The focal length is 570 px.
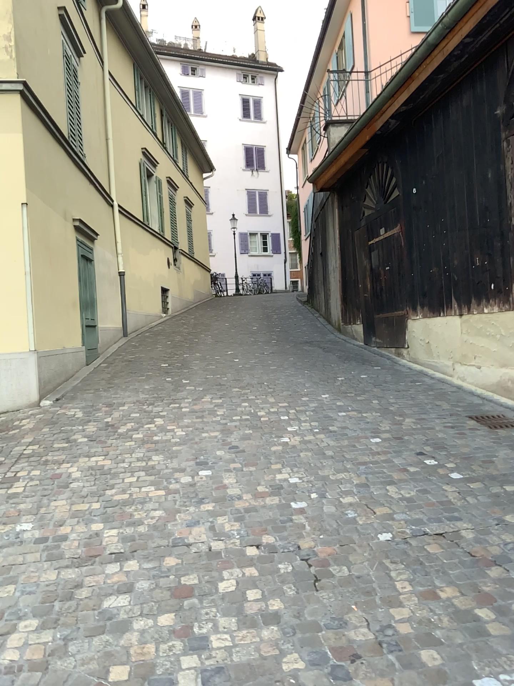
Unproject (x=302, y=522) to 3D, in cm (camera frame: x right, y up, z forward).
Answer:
(26, -106, 335)

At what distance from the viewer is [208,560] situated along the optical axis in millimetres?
2930

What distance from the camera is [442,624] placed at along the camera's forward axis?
2.35 metres

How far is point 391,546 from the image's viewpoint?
9.90ft

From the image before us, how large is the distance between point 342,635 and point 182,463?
2339mm

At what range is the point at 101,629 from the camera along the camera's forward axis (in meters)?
2.38

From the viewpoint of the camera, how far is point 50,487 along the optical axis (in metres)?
3.97

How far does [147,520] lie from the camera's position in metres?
3.43

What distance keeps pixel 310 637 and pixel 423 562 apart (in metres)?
0.83

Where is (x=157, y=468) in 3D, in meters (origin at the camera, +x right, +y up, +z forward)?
(-0.76, -0.97, 4.32)

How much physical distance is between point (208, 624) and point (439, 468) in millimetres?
2295

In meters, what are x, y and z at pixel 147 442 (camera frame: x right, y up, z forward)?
(-0.97, -0.88, 4.98)

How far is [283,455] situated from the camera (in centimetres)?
457

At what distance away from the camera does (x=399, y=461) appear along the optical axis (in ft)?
14.2

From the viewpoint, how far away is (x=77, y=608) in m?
2.54
